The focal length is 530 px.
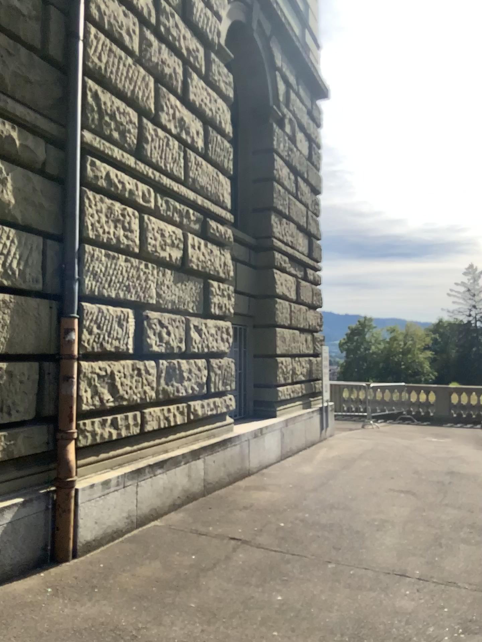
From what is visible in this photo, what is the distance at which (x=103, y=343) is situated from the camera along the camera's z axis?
4.82 m

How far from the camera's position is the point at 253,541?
4570 mm

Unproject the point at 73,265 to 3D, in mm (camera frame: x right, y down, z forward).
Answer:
(-1424, -411, 4516)

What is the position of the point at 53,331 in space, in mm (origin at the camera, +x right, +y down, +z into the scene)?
(-1526, 139, 4320)

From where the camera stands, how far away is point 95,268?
190 inches

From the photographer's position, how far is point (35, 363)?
418cm

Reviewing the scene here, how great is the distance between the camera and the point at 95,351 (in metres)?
4.72

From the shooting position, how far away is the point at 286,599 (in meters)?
3.60

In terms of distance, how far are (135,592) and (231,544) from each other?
1089 millimetres

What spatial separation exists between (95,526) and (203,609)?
1.35 meters

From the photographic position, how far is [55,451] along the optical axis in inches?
166

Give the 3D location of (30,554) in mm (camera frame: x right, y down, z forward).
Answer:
(-1561, 1788, 3943)

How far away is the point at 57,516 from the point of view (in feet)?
13.6

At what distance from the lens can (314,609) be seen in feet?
11.4

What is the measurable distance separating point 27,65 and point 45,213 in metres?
1.19
